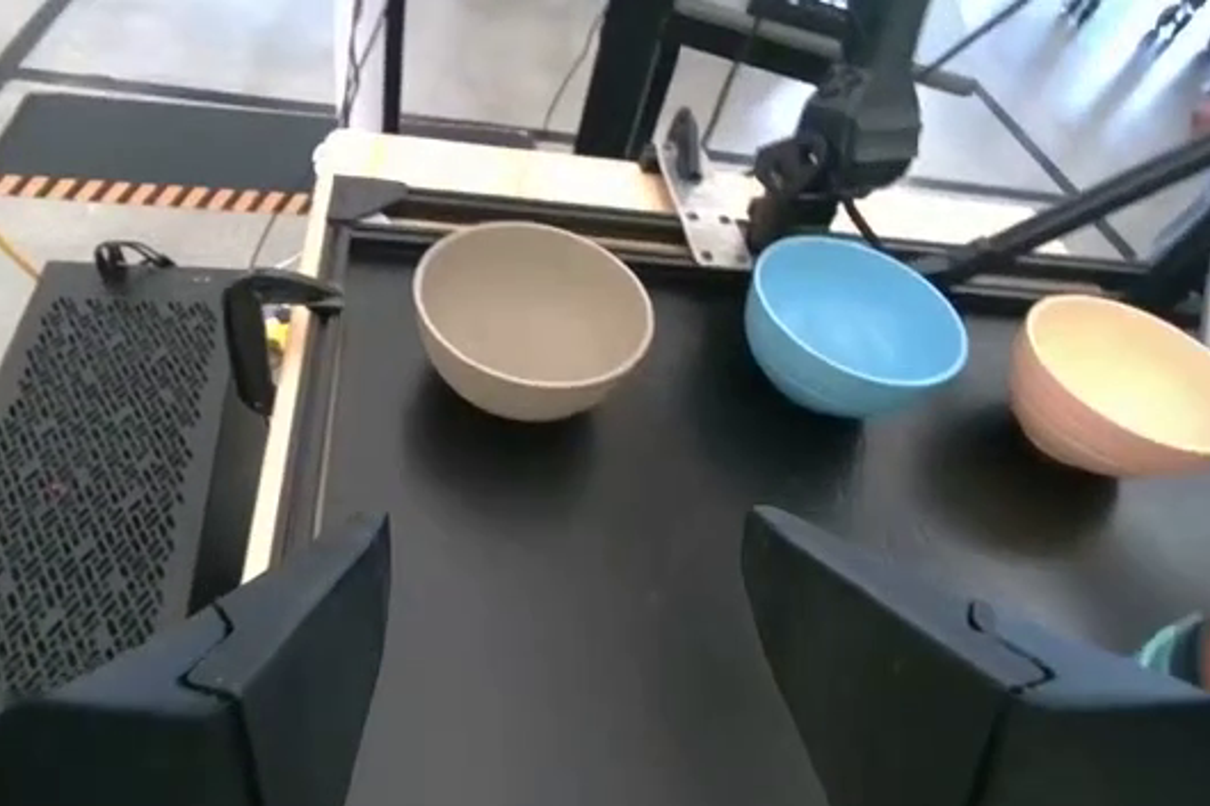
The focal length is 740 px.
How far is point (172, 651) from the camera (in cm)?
6.5
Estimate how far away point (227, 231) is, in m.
1.863
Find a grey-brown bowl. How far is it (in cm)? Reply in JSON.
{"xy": [533, 316], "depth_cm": 51.3}
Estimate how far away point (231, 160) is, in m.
2.065
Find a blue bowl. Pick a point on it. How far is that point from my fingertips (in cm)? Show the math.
Where the fingertips would meet: at (572, 548), depth ≈ 11.0 cm
Blue bowl: at (857, 325), depth ≈ 55.1 cm
Ahead = object depth - fingertip depth = 55.1 - 11.0 = 44.1 cm
Right of the fingertips ≈ 25.5 cm
Down from the fingertips ≈ -8.9 cm
Straight-line distance = √(ahead² + right² + down²) = √(44.1² + 25.5² + (-8.9)²) = 51.7 cm
